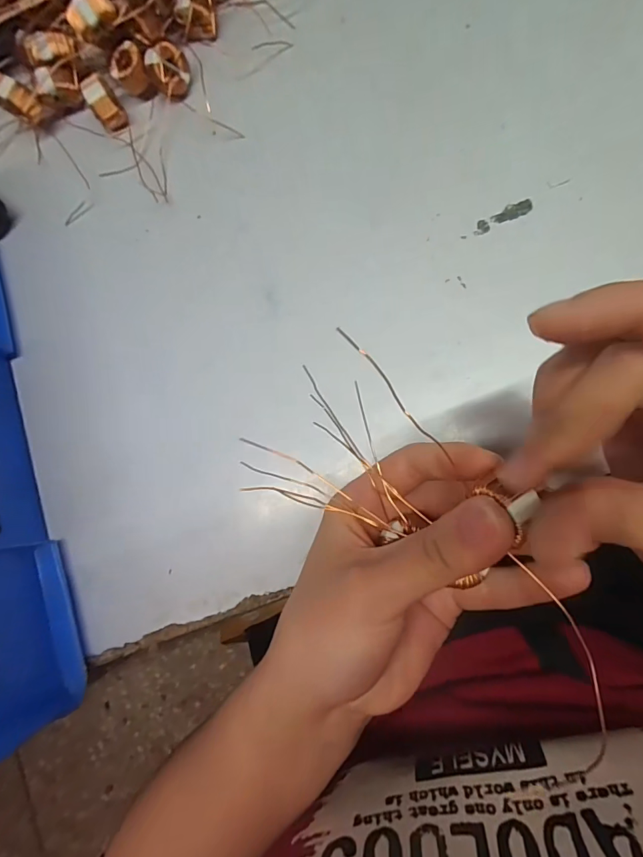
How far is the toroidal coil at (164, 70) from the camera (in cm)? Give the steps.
Endpoints: (168, 41), (168, 99)
Real size: about 3.5 cm
Size in the image = 99 - 41 = 58 px
Focal length: about 410 px
Depth = focal length * real size / size in the image = 410 * 3.5 / 58 = 24.7 cm
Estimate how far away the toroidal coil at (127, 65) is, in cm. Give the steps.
Endpoints: (124, 41), (141, 97)
Real size: about 3.6 cm
Size in the image = sqrt((141 - 124)^2 + (97 - 41)^2) = 59 px
Depth = focal length * real size / size in the image = 410 * 3.6 / 59 = 25.0 cm
